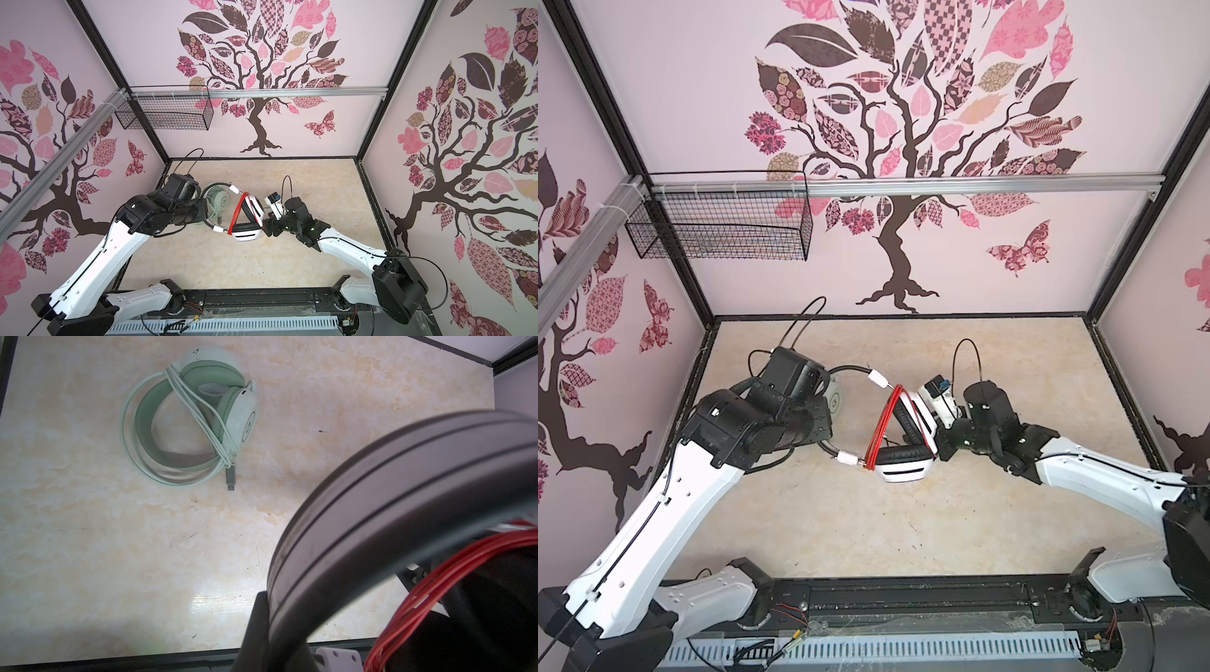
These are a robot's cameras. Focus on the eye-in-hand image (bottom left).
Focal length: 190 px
**Give me the depth of the surface at [100, 625].
[A] 54.8 cm
[B] 29.5 cm**
B

**How far into the scene is the creamy table @ [87, 554], counting from the camera?
[A] 6.5 cm
[B] 29.8 cm
[C] 13.9 cm
[D] 63.7 cm**
B

**what is distance between the surface at [371, 362] and the green headset @ [244, 420]
[A] 285.0 cm
[B] 147.5 cm
[C] 39.5 cm
[D] 76.4 cm**
C

**how much behind the green headset @ [244, 420] is the surface at [371, 362]
[A] 18.4 cm
[B] 33.7 cm**
A

**what depth is the surface at [241, 407] at
[A] 10.9 cm
[B] 43.7 cm
[C] 17.3 cm
[D] 27.5 cm**
D

**What's the camera's distance to the surface at [252, 466]?
[A] 37.3 cm
[B] 23.4 cm**
A

**If you measured straight from the creamy table @ [87, 554] to the surface at [252, 466] with a ruler, what would you get?
[A] 30.0 cm
[B] 63.6 cm**
A

